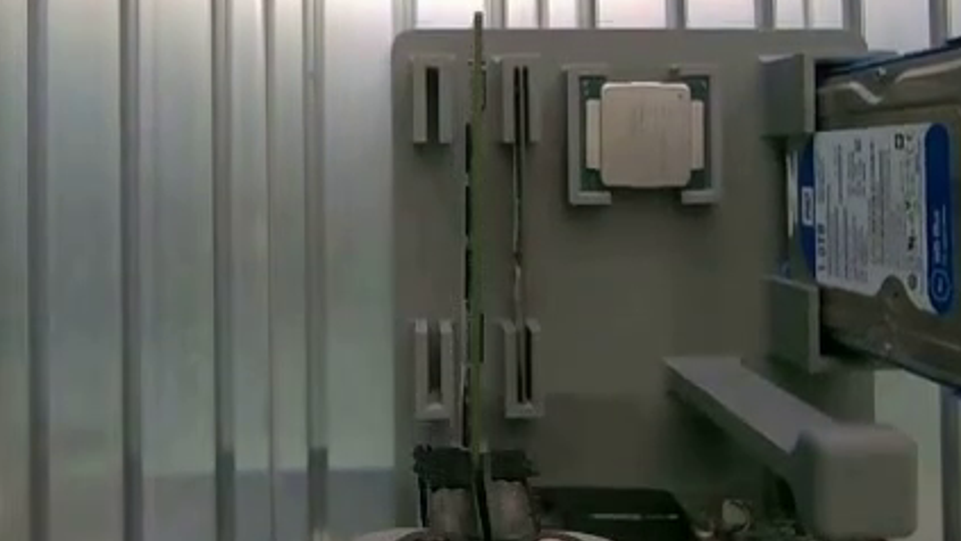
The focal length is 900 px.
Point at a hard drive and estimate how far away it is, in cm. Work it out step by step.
Location: (943, 223)
Endpoints: (942, 50), (949, 384)
Apparent size = √((949 - 942)² + (384 - 50)²) = 334 px
Actual size ≈ 10.1 cm
Distance = focal length × actual size / apparent size = 900 × 10.1 / 334 = 27.2 cm
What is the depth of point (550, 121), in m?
0.38
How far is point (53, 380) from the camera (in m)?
0.38
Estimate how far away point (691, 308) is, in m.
0.38
